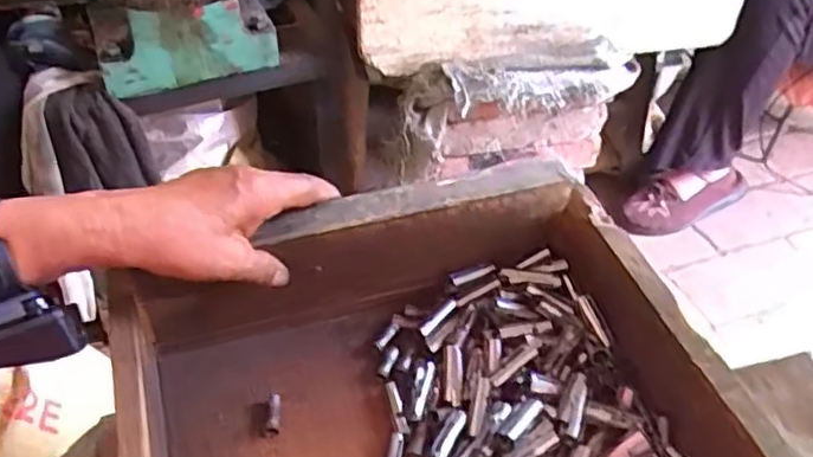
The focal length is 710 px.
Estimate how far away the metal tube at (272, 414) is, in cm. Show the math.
Edges: (275, 392), (271, 436)
Physical size ≈ 2.8 cm
Size in the image = √((275 − 271)² + (436 − 392)²) = 44 px
Distance = focal length × physical size / size in the image = 710 × 2.8 / 44 = 45.2 cm
